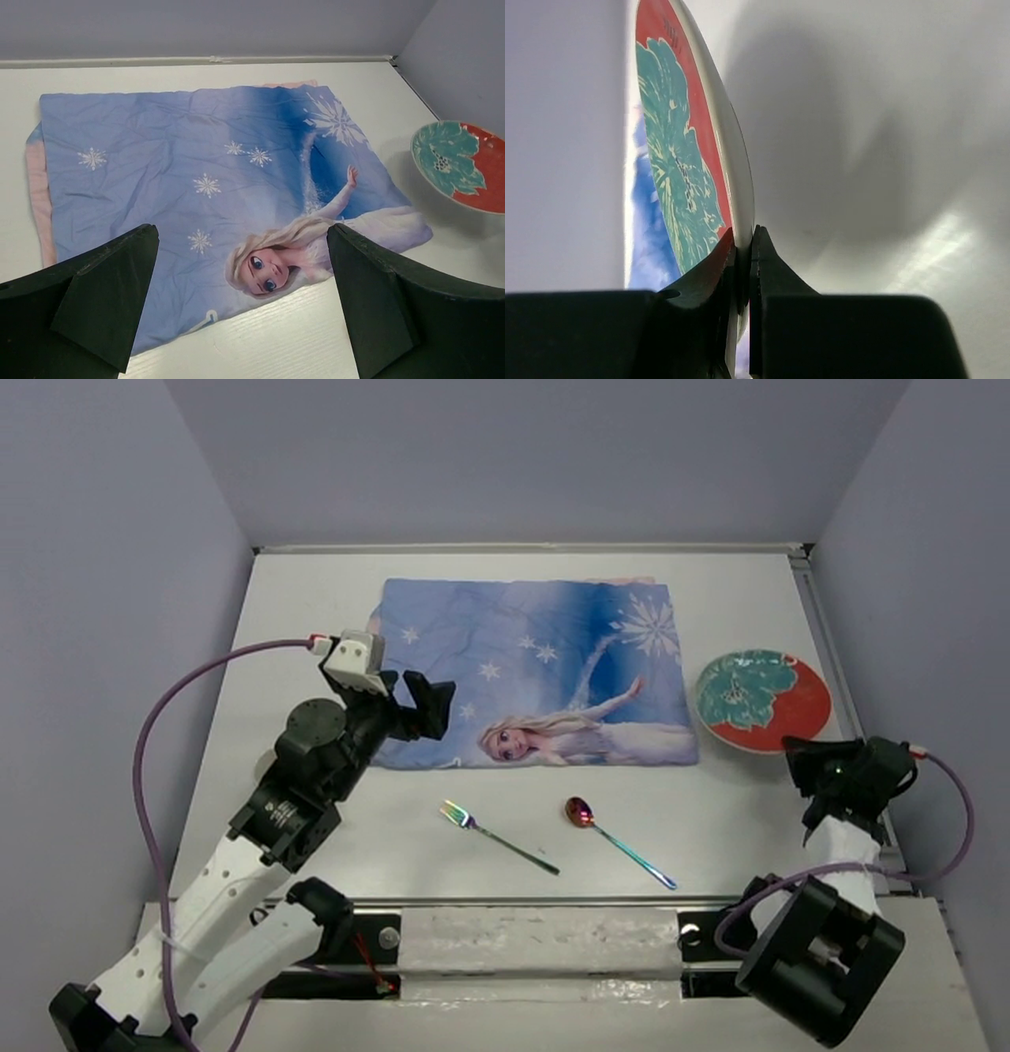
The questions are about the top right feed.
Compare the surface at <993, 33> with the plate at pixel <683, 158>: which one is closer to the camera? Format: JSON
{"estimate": "surface at <993, 33>"}
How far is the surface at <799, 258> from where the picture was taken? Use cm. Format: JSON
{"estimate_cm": 24.7}
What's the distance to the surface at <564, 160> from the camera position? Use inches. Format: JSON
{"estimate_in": 24.2}
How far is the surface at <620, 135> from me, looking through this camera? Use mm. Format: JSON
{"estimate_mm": 647}
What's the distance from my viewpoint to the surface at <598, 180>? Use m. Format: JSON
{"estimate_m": 0.689}
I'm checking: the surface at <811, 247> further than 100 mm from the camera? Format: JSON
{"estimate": true}
